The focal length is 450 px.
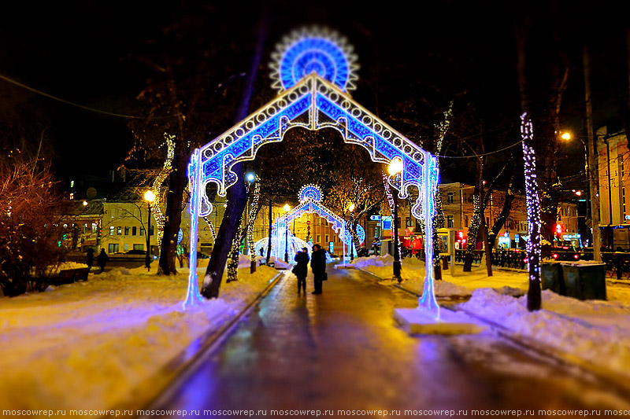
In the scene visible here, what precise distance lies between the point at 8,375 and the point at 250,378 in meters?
2.88

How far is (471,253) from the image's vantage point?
25.8 meters

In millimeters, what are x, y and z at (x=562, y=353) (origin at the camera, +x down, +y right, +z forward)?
(2397, 4120, 7422)

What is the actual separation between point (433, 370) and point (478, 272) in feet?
68.4

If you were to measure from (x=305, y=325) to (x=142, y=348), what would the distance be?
4.23 metres

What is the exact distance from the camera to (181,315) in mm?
10086

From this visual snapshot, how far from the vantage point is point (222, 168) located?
1194 centimetres

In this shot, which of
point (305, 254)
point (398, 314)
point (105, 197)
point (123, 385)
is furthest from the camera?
point (105, 197)

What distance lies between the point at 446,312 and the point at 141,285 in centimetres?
1289

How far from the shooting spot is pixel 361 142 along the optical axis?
1137 cm

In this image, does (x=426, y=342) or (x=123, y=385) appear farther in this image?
(x=426, y=342)

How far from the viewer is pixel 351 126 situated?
11.3m

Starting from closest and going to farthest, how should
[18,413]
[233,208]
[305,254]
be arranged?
[18,413]
[233,208]
[305,254]

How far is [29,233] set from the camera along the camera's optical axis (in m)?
15.0

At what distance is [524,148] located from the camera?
11477 millimetres

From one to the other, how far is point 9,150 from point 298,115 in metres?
18.1

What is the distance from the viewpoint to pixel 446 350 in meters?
7.95

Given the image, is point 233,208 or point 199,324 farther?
point 233,208

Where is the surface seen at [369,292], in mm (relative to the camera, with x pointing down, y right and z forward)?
(3298, 2183, 17797)

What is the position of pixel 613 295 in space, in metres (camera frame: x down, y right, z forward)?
(2.79, 9.61, 14.38)

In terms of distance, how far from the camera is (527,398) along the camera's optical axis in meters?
5.38

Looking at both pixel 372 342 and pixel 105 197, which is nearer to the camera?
pixel 372 342

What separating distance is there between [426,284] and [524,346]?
3200 millimetres
